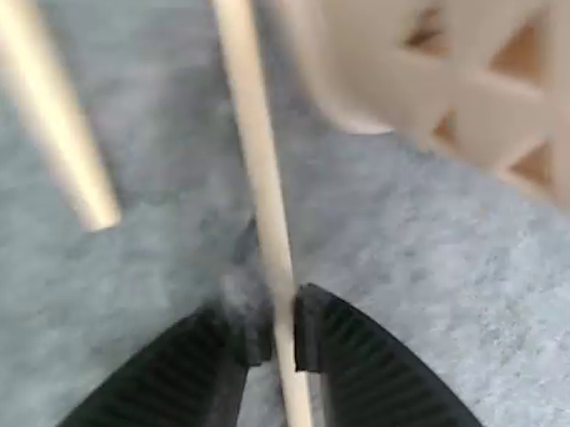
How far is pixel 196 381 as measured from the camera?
97 mm

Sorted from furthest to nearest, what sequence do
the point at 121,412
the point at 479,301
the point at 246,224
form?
the point at 479,301 > the point at 246,224 > the point at 121,412

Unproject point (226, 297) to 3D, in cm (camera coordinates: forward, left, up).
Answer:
(12.7, 1.3, -1.9)

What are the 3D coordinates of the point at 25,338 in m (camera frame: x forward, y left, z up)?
(0.104, 0.046, -0.022)

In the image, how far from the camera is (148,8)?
95 mm

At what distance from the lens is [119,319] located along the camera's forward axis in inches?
4.47

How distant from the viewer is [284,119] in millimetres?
118

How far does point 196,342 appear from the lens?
10.7cm

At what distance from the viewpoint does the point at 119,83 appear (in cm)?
9.8

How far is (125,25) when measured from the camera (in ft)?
0.310

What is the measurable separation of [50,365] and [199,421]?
3.6cm

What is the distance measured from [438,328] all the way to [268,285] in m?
0.068

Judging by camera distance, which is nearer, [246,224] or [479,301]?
[246,224]

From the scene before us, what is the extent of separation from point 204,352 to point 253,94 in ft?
0.164

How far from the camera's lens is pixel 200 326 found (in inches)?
4.55

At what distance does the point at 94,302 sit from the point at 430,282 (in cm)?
9.4

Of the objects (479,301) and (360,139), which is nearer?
(360,139)

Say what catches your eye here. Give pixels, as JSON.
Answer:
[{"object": "basket wall", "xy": [498, 51]}]
